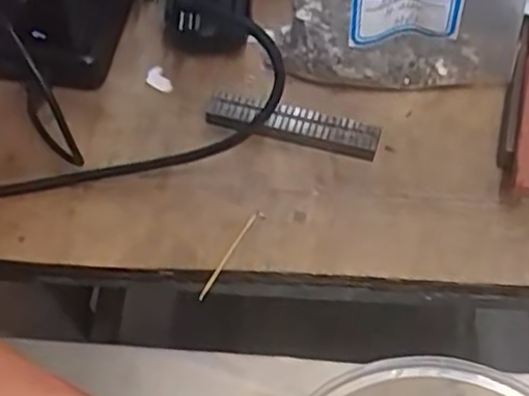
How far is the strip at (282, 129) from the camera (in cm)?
40.8
